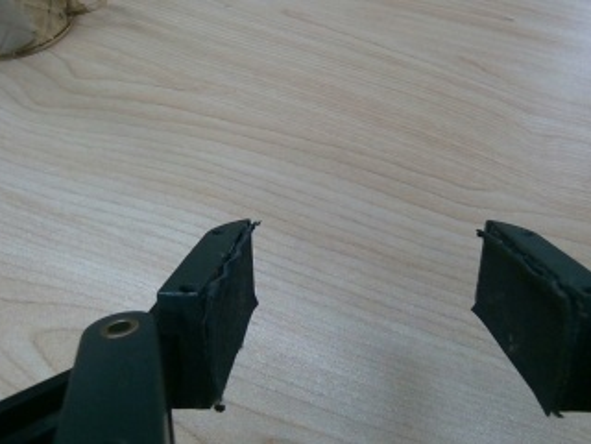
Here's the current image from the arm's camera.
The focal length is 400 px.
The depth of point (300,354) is 14.1 centimetres.
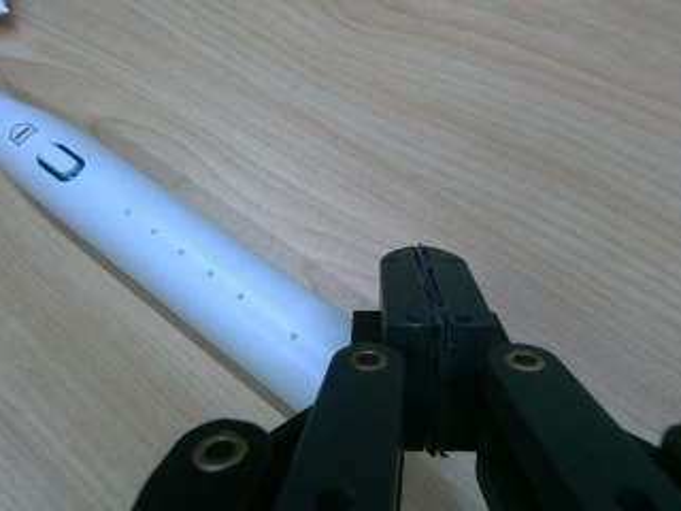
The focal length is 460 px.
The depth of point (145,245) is 13.7 centimetres.
